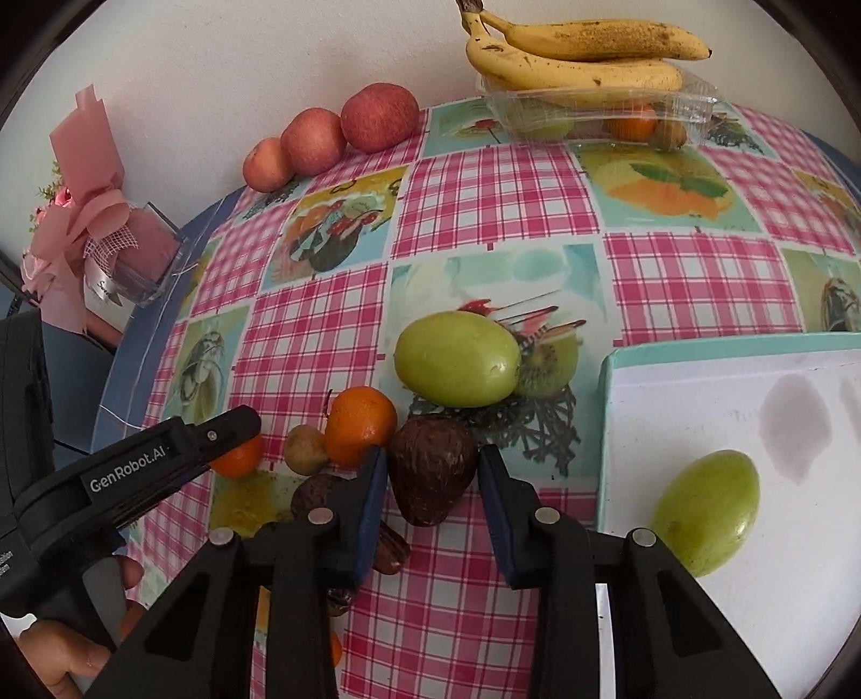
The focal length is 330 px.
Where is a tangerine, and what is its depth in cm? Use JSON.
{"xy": [363, 418], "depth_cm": 12.8}
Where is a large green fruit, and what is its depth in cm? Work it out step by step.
Location: (452, 357)
Opposite edges: (394, 359), (520, 359)
Size in the image = 520 − 394 = 126 px
Actual size ≈ 4.9 cm
Distance = focal length × actual size ÷ size in the image = 330 × 4.9 ÷ 126 = 12.8 cm
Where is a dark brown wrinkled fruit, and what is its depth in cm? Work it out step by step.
Location: (431, 452)
Opposite edges: (389, 442), (462, 493)
Size in the image = √((462 − 389)² + (493 − 442)²) = 89 px
Actual size ≈ 3.3 cm
Distance = focal length × actual size ÷ size in the image = 330 × 3.3 ÷ 89 = 12.2 cm
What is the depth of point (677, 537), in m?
0.068
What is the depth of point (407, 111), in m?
0.239
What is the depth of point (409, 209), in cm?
20.7
